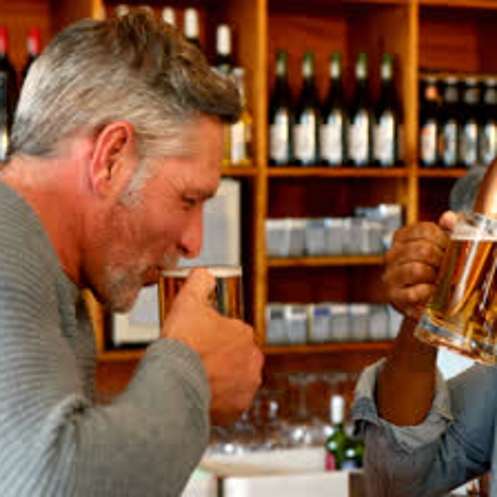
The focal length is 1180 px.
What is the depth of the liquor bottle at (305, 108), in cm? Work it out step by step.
Edge pixels: (308, 52), (305, 166)
True size ≈ 37.8 cm
Apparent size = √((308 - 305)² + (166 - 52)²) = 114 px
Depth = focal length · true size / apparent size = 1180 · 37.8 / 114 = 391.3 cm
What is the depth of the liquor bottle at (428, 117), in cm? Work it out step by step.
Edge pixels: (429, 78), (429, 166)
True size ≈ 30.4 cm
Apparent size = 166 - 78 = 88 px
Depth = focal length · true size / apparent size = 1180 · 30.4 / 88 = 407.6 cm
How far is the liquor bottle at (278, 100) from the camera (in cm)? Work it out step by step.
Edge pixels: (280, 50), (280, 165)
True size ≈ 38.0 cm
Apparent size = 165 - 50 = 115 px
Depth = focal length · true size / apparent size = 1180 · 38.0 / 115 = 389.9 cm
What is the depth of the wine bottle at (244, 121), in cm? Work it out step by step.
Edge pixels: (240, 66), (239, 165)
True size ≈ 32.0 cm
Apparent size = √((240 - 239)² + (165 - 66)²) = 99 px
Depth = focal length · true size / apparent size = 1180 · 32.0 / 99 = 381.4 cm
